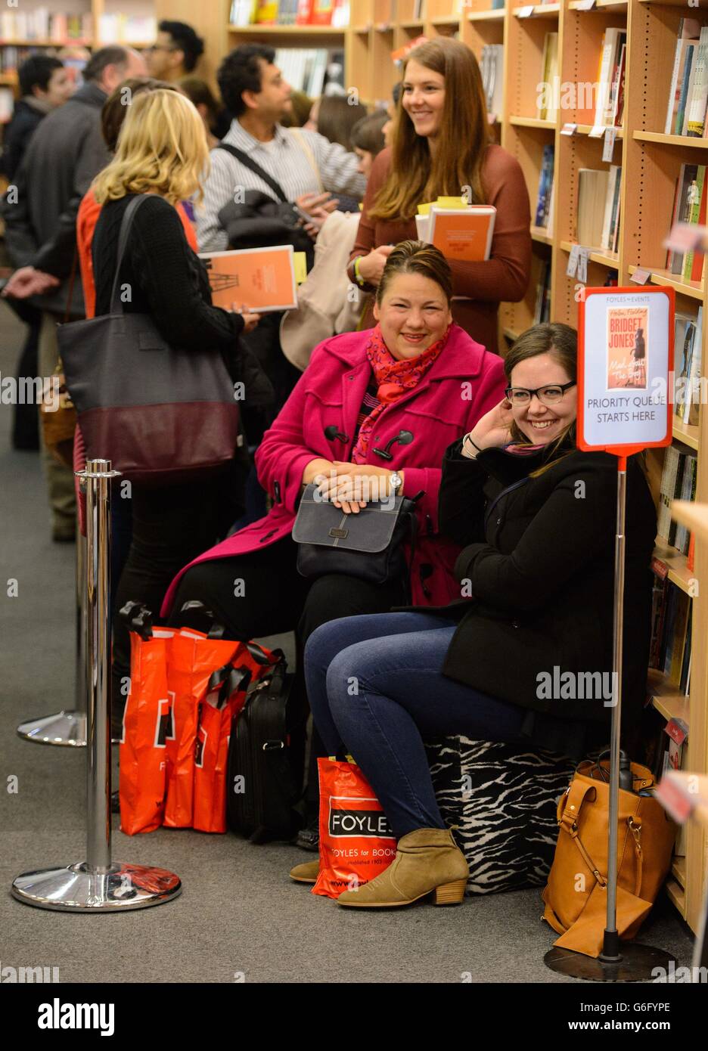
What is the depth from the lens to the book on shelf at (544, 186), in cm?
461.7
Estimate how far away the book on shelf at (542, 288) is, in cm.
461.7
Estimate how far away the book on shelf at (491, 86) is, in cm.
502.3
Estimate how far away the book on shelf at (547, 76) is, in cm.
454.7
